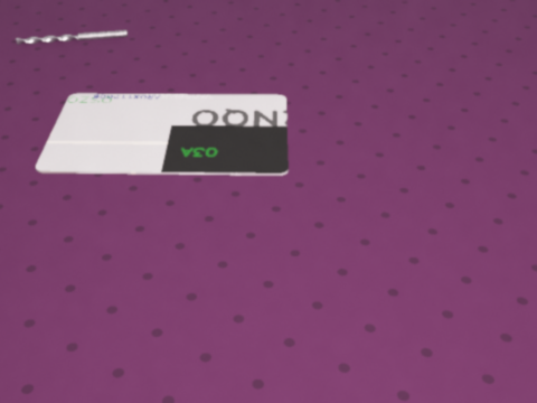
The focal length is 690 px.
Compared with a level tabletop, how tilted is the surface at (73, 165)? 1°
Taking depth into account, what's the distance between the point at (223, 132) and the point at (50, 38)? 11.4 centimeters
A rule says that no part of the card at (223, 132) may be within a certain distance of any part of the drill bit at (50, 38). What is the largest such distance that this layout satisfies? 5.2 centimeters
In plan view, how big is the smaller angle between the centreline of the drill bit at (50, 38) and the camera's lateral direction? 10°
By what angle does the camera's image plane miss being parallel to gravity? 37°
